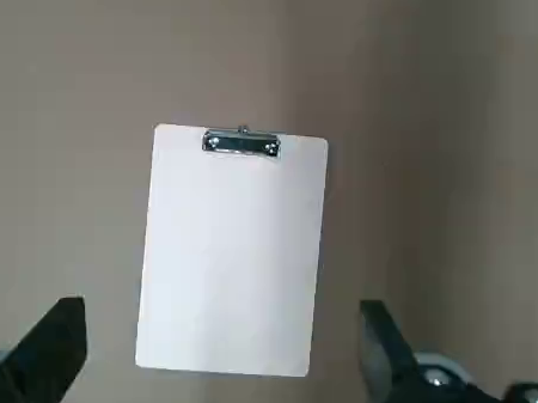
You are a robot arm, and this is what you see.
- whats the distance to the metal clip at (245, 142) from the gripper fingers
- 43.9cm
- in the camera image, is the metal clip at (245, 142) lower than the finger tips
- no
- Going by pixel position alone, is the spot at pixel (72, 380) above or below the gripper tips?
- below
